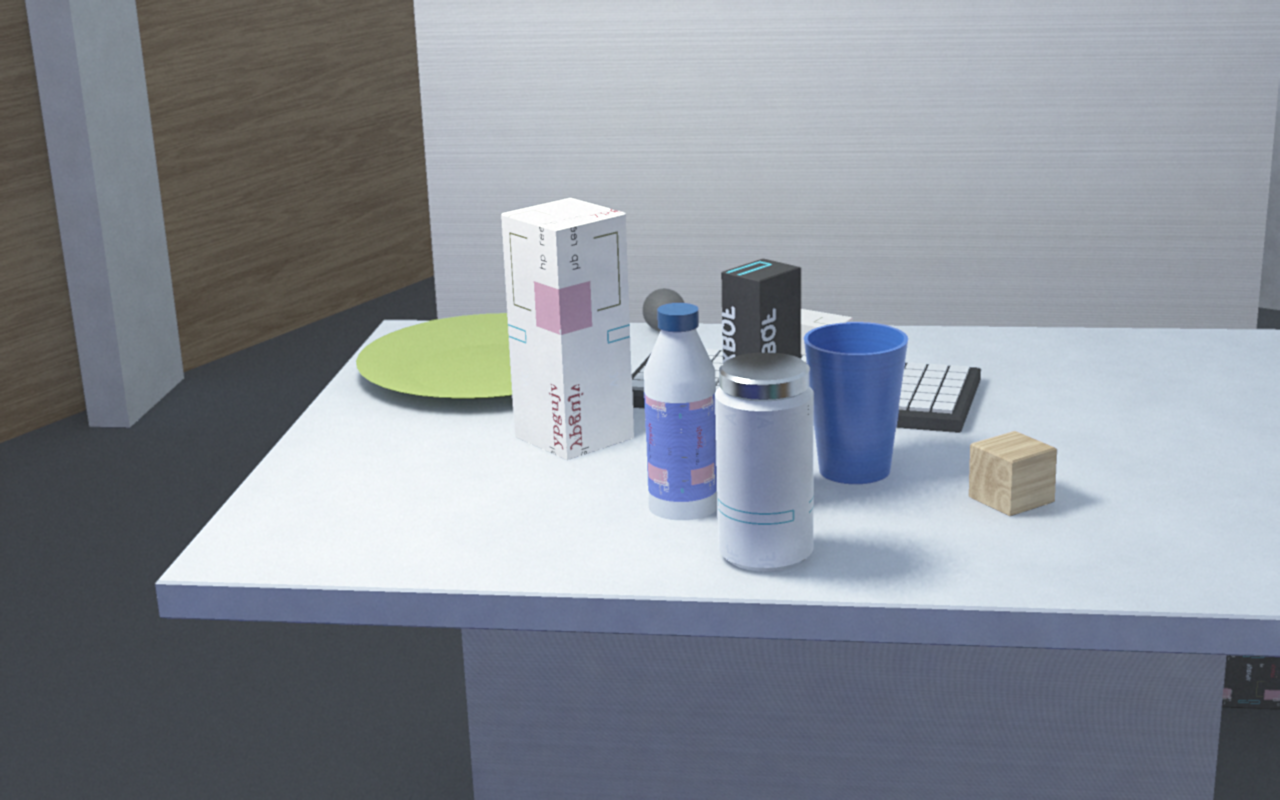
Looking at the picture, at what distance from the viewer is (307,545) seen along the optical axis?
1.308 meters

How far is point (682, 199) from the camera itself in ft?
6.523

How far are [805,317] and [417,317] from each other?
3249 mm

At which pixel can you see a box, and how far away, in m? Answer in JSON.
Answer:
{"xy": [569, 326], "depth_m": 1.411}

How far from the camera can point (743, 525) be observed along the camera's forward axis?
1228mm

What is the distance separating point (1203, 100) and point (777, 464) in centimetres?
90.6

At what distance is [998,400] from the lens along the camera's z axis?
1.542m

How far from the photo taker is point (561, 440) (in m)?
1.444

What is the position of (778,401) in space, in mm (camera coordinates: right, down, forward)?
(93, 1, 1198)

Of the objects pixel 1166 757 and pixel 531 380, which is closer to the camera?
pixel 531 380

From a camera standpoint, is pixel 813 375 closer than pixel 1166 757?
Yes

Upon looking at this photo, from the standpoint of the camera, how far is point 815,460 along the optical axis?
1429 millimetres

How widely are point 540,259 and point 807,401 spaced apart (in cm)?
29.5

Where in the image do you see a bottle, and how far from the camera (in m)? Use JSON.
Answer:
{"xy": [680, 419], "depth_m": 1.300}

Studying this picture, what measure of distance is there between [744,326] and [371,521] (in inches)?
12.49

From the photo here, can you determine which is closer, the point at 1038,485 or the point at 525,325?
the point at 1038,485

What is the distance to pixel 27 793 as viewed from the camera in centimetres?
267.4

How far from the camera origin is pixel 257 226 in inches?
180.84

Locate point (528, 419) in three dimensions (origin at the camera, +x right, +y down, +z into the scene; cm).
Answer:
(-9.2, 1.6, 147.4)
